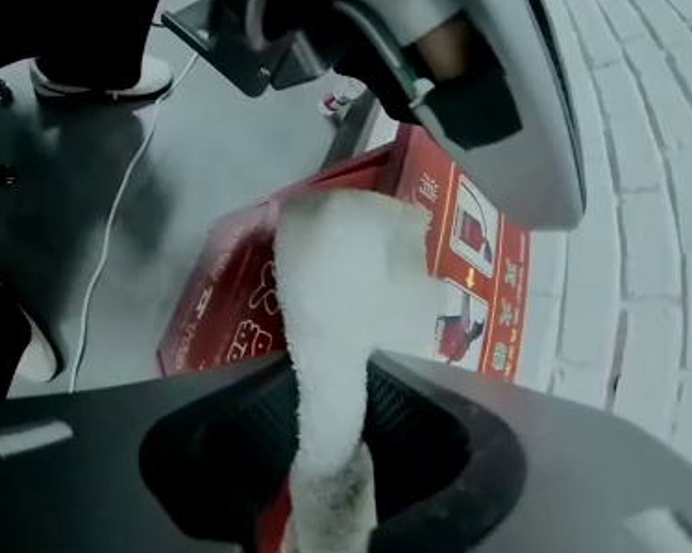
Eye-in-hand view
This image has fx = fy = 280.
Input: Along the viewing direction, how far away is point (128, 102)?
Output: 45.0 centimetres
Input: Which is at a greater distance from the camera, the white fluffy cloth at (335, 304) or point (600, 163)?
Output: Point (600, 163)
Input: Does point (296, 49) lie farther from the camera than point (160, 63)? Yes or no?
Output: No
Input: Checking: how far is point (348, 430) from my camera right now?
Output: 10.0 centimetres
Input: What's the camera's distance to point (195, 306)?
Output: 42.8 centimetres
